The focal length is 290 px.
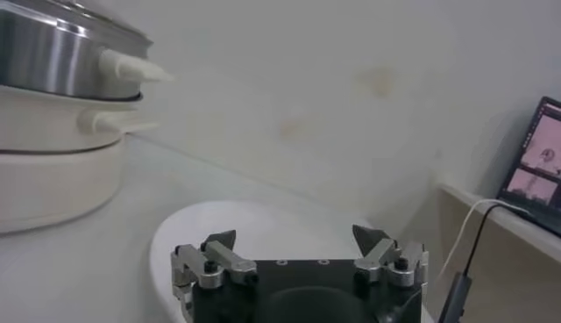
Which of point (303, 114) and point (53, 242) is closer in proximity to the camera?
point (53, 242)

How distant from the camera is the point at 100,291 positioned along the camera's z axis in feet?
0.855

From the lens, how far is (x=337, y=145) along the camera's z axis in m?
0.691

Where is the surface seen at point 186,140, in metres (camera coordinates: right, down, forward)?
(-0.230, -0.057, 0.686)

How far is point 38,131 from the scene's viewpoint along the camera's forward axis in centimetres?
25.3

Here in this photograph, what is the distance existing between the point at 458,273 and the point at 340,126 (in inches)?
14.68

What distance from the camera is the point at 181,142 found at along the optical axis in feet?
2.254

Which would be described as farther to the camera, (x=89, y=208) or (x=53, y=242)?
(x=89, y=208)

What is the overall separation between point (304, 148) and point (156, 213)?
0.379m

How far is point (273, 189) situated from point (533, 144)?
1.958ft

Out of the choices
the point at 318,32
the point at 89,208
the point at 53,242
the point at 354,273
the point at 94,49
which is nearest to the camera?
the point at 354,273

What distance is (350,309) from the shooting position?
12.5 centimetres

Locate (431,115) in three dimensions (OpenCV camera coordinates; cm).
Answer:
(34.4, -11.5, 67.3)

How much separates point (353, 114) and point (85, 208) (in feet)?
1.785

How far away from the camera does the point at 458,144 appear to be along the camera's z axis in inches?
27.19

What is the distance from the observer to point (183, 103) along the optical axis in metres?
0.666

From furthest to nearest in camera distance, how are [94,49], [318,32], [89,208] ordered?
[318,32], [89,208], [94,49]

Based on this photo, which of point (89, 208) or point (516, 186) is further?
point (516, 186)

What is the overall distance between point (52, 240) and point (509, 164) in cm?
88.8

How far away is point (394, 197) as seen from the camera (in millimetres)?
725

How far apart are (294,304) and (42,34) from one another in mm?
275

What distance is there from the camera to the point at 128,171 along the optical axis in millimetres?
504

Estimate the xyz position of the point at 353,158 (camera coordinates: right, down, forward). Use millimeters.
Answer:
(168, -16, 699)
